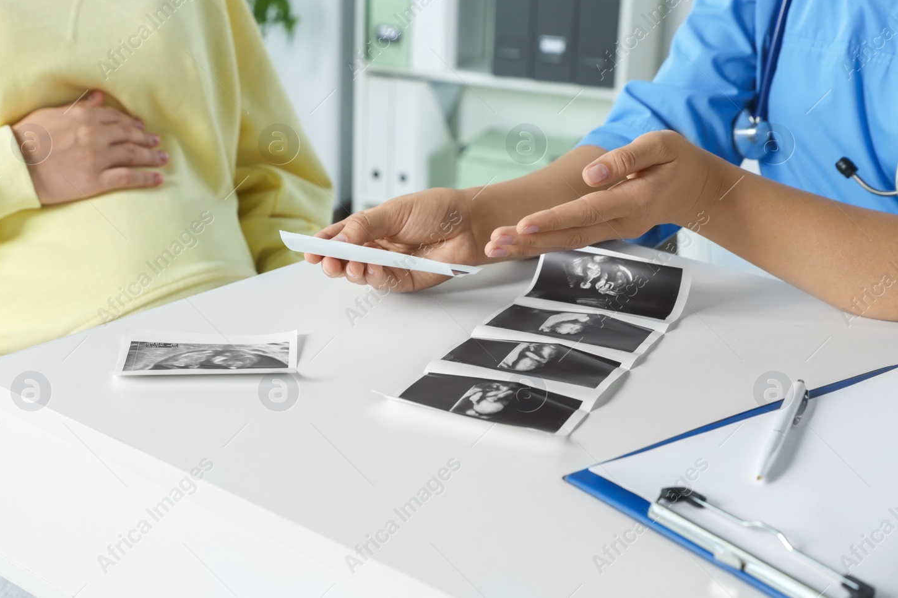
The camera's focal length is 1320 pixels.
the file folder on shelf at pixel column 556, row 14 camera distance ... 2.90m
